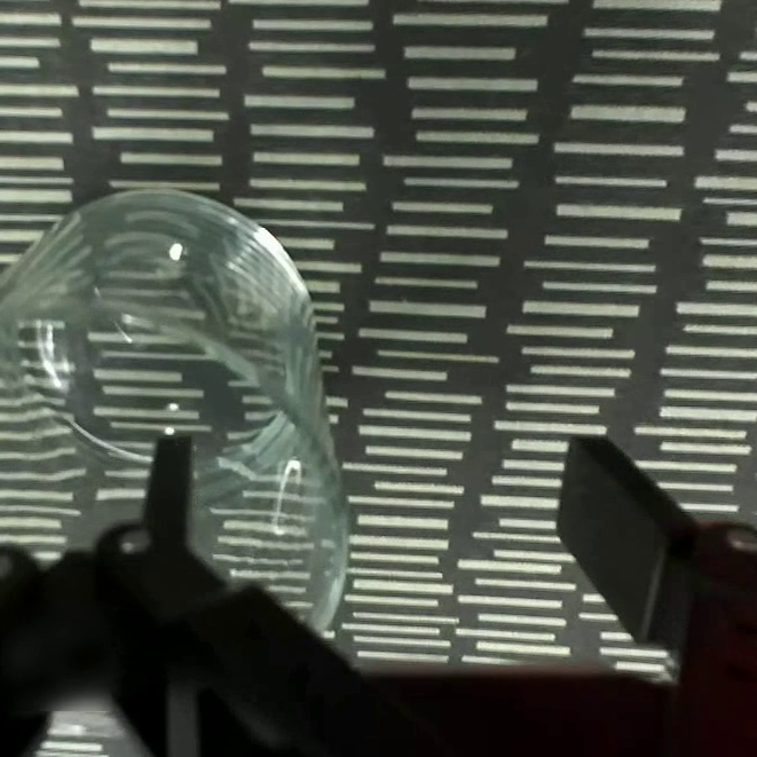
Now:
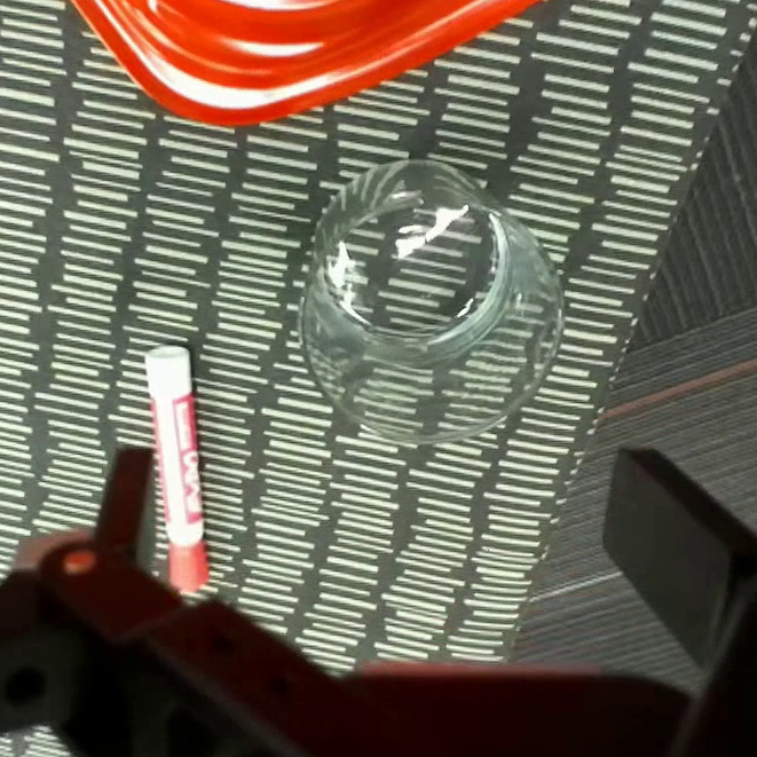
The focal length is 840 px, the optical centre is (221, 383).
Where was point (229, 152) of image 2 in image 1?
out of view
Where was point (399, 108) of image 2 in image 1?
out of view
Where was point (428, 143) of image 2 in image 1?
out of view
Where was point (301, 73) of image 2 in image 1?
out of view
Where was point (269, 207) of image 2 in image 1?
out of view
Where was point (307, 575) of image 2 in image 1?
out of view
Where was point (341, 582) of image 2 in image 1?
out of view
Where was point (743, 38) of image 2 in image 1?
out of view
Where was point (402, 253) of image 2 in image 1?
out of view
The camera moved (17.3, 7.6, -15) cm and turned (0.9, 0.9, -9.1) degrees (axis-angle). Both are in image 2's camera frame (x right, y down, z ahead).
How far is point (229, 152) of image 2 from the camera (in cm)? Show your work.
Match in image 1: out of view, so can't triangulate
Depth ~ 33.2 cm
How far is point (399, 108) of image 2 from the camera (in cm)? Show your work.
Match in image 1: out of view, so can't triangulate
Depth ~ 31.7 cm
